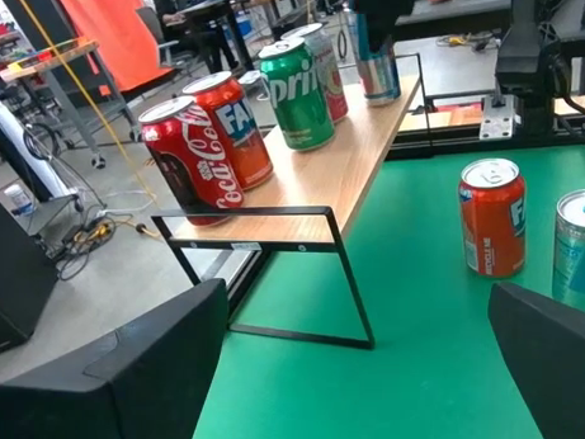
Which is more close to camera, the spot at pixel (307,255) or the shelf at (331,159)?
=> The shelf at (331,159) is in front.
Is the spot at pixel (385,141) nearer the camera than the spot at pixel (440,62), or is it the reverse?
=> Should be the spot at pixel (385,141).
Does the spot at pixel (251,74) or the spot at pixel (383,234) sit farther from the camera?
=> The farther one is the spot at pixel (251,74).
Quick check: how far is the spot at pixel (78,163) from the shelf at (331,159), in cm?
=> Around 427.0cm, point to point.
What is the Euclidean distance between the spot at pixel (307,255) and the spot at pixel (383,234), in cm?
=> About 11.3cm apart.
